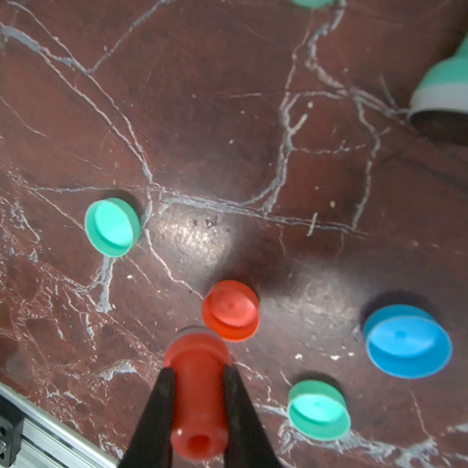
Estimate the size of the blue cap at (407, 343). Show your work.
Actual size ≈ 2.8 cm
Opposite edges: (399, 305), (416, 378)
Size in the image = √((416 - 399)² + (378 - 305)²) = 75 px
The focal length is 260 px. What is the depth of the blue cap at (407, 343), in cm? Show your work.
Depth = focal length × actual size / size in the image = 260 × 2.8 / 75 = 9.7 cm
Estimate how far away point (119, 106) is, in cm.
11.3
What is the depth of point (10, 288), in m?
0.175
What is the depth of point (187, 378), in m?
0.084
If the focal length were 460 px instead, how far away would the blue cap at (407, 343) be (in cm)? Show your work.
Depth = focal length × actual size / size in the image = 460 × 2.8 / 75 = 17.2 cm
